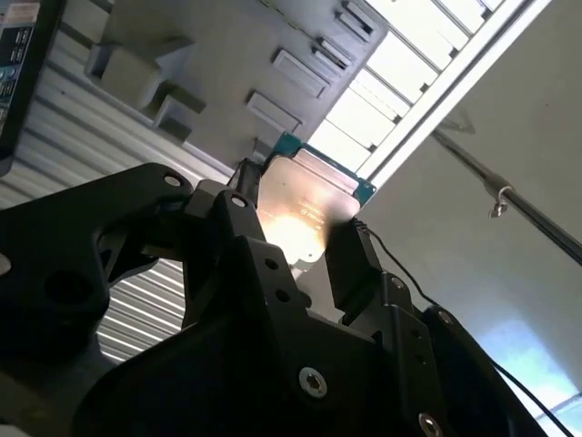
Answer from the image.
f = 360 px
Input: Estimate how far from the lens the fixture plate at <210, 74> is.
Output: 0.350 m
Input: depth from camera for the spot at <251, 126>
Output: 0.377 m
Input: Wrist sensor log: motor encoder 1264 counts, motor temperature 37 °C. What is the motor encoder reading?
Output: 1264 counts
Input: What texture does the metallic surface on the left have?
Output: It has parallel ridges or grooves running across it.
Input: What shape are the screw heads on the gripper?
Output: The screw heads are round.
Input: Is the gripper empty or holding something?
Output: The gripper is holding something between its fingers.
